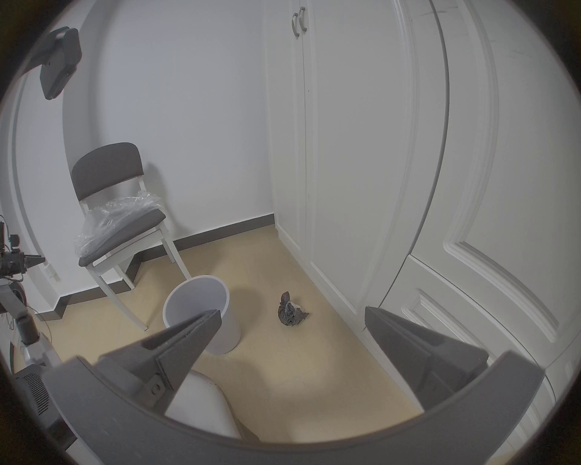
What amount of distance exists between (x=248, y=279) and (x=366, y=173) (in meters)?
0.727

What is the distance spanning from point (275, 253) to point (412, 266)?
2.604 ft

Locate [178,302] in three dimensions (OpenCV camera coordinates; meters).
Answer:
(-0.392, 0.242, 0.443)

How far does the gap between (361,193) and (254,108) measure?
904 mm

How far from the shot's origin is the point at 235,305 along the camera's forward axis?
662 mm

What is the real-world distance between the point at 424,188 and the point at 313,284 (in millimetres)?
654

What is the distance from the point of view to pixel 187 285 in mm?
477

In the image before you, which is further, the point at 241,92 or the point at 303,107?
the point at 241,92

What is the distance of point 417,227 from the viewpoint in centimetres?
23.4

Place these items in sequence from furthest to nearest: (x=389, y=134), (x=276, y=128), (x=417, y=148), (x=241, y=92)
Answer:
(x=241, y=92)
(x=276, y=128)
(x=389, y=134)
(x=417, y=148)

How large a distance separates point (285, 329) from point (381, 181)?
605 millimetres

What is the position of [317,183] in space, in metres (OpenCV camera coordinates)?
(0.086, -0.159, 0.481)

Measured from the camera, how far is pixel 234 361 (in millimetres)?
451

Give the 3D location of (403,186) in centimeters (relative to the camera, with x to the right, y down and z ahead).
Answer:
(20.5, -8.6, 24.0)

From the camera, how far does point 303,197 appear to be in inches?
23.25

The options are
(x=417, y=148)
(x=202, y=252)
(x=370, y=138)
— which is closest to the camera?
(x=417, y=148)

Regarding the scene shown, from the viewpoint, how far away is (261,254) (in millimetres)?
969

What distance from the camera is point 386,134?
23.2cm

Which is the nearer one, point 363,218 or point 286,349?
point 363,218

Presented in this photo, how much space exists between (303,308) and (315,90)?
0.794 m

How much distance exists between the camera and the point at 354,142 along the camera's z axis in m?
0.306

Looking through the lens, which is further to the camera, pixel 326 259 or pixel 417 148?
pixel 326 259

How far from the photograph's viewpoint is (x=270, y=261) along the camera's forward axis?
91.1 cm
